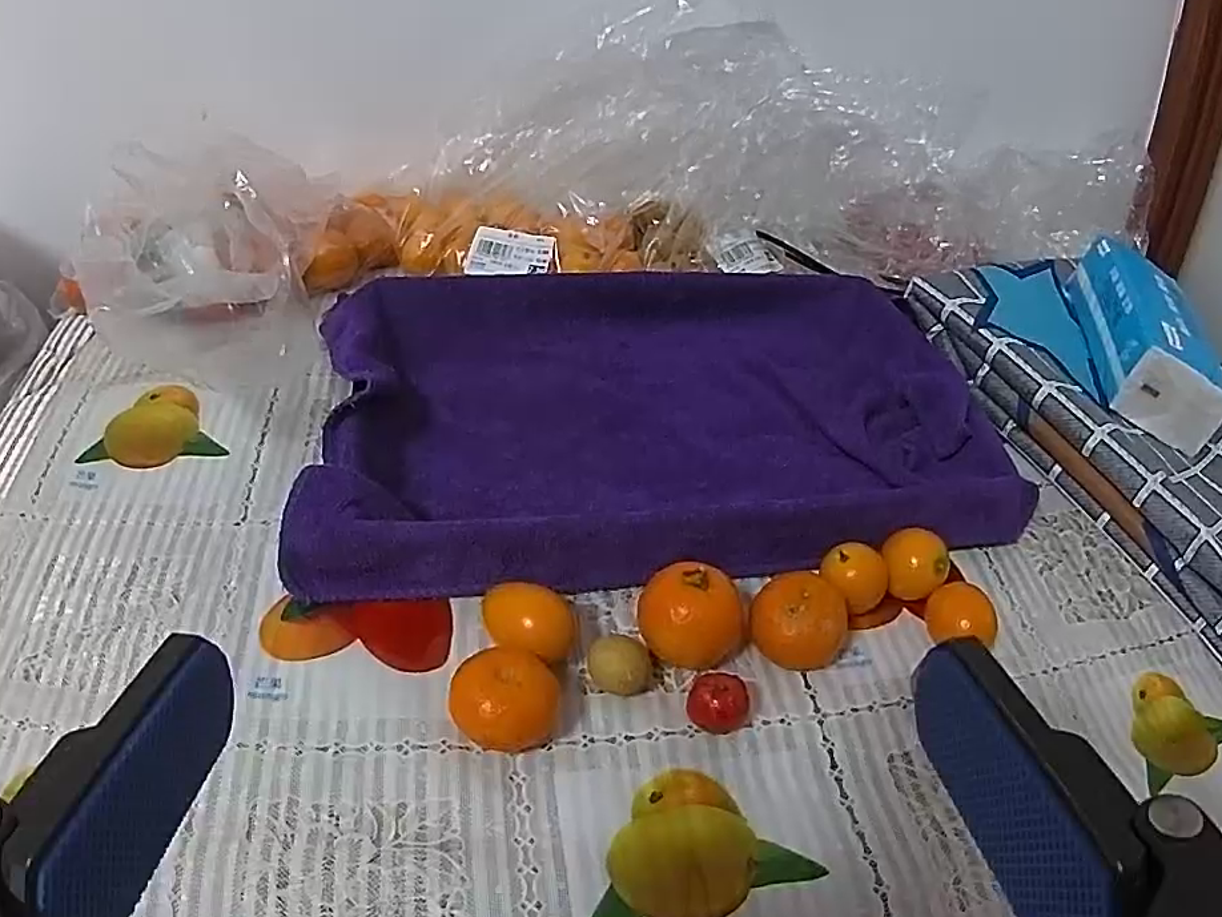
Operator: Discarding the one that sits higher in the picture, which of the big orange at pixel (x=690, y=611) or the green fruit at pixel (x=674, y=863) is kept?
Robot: The green fruit
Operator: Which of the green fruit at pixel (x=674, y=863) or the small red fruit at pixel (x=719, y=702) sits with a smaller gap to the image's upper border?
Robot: The small red fruit
